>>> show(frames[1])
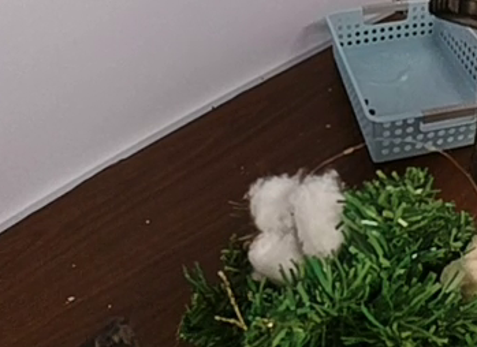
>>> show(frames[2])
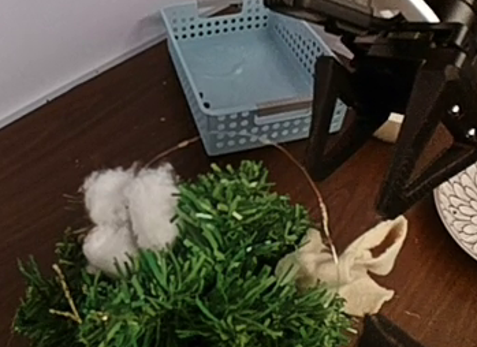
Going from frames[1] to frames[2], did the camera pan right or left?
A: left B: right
B
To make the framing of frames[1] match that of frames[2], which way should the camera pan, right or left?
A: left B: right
B
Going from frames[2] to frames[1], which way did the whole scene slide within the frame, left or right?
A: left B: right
B
